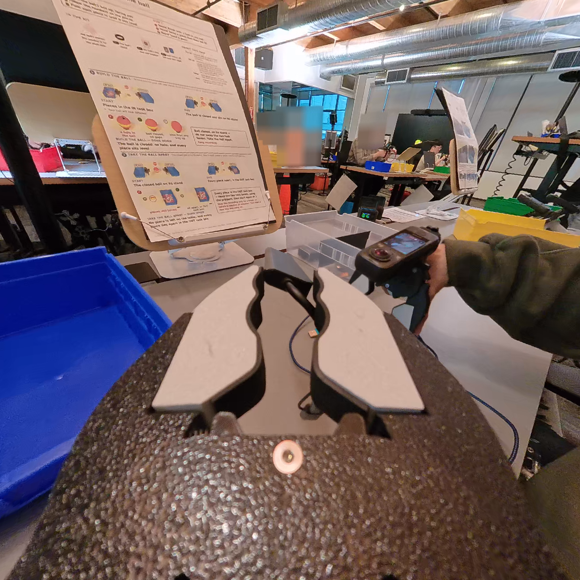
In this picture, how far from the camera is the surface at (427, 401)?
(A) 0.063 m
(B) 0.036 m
A
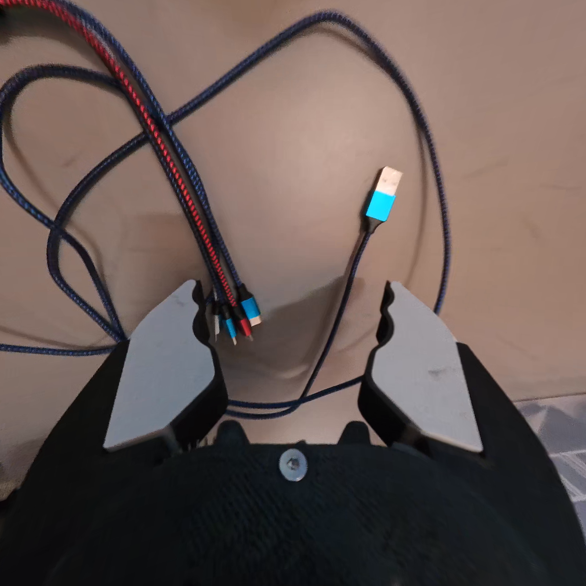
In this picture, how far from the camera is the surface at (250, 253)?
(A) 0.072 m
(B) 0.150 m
B
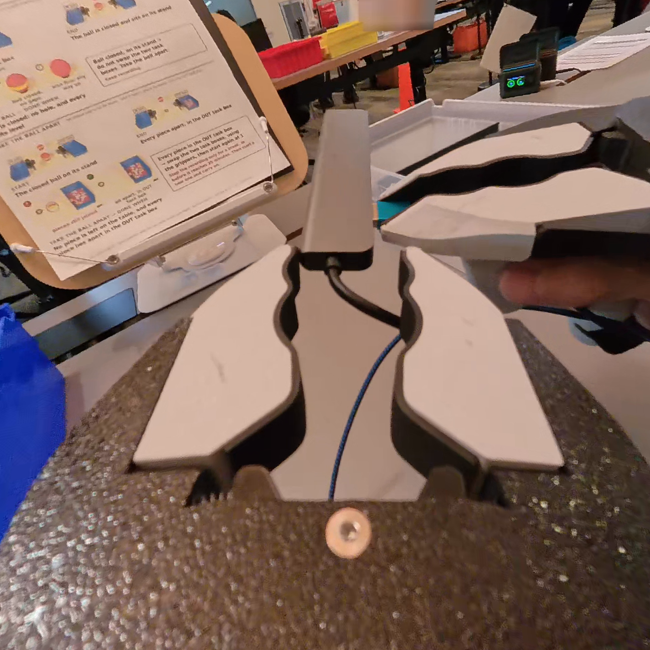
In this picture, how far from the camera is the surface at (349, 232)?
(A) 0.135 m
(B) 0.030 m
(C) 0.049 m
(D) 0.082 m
A
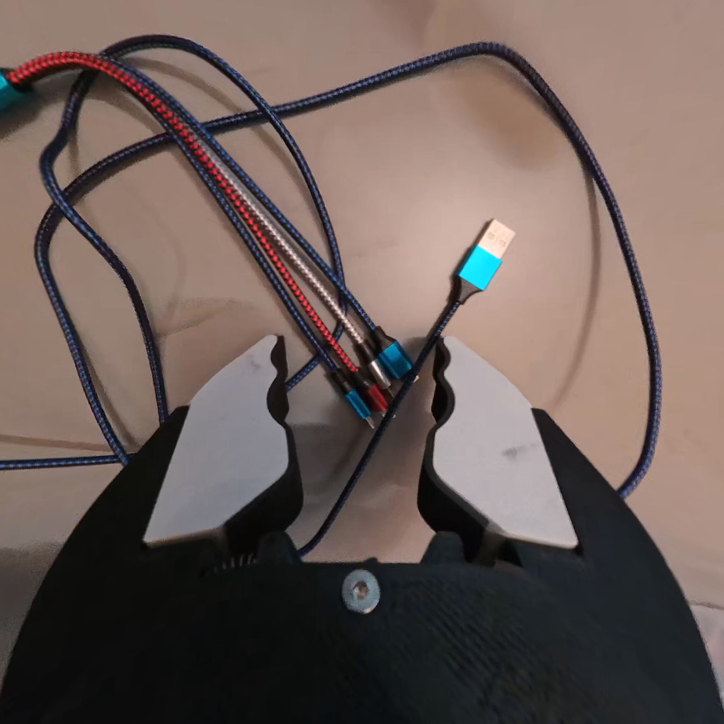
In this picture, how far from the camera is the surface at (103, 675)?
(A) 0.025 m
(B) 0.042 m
B
